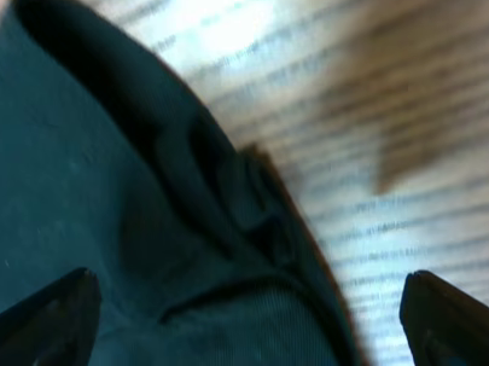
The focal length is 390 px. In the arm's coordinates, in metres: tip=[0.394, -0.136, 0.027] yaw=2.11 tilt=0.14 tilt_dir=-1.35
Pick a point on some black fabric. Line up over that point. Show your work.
Black fabric: pixel (82, 172)
Spot straight below the gripper: (262, 225)
Gap right in the image ~ -0.059 m
Gap up in the image ~ 0.013 m
Image right, in the arm's axes = (cos(yaw), sin(yaw)) = (cos(2.11), sin(2.11)) = (-0.513, 0.858)
Image up, in the arm's axes = (-sin(yaw), cos(yaw)) = (-0.858, -0.513)
Move = gap right * image right + gap up * image up = -0.059 * (-0.513, 0.858) + 0.013 * (-0.858, -0.513) = (0.019, -0.057) m
Goal = tip + move = (0.394, -0.136) + (0.019, -0.057) = (0.413, -0.193) m
Distance to move = sqrt(0.019**2 + (-0.057)**2) = 0.060 m
Lined up before moving (within 0.02 m)? 0.060 >= 0.02, so no
